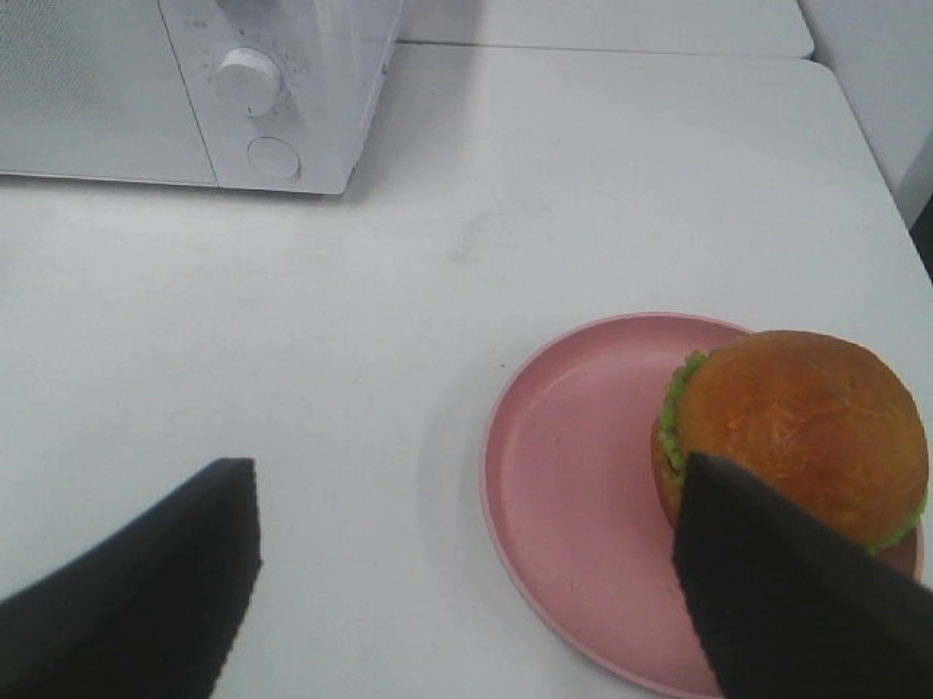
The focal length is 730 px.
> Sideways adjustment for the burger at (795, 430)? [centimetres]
Right 13.2cm.
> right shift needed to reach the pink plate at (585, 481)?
Yes.
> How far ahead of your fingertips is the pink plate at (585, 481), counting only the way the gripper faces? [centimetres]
22.6cm.
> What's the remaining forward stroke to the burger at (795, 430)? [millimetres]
151mm.
